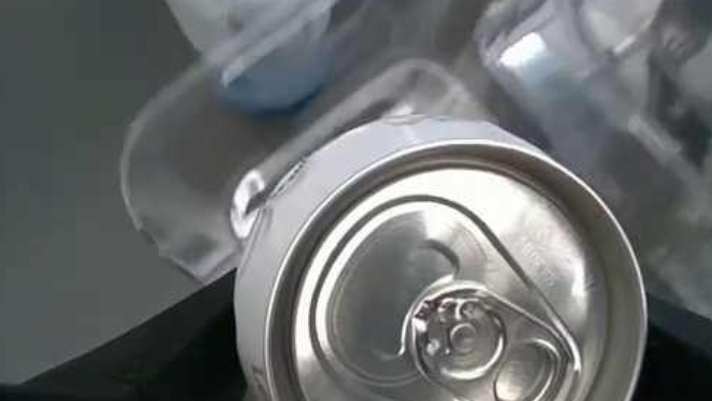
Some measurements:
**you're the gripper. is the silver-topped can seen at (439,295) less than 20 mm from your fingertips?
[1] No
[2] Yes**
[1] No

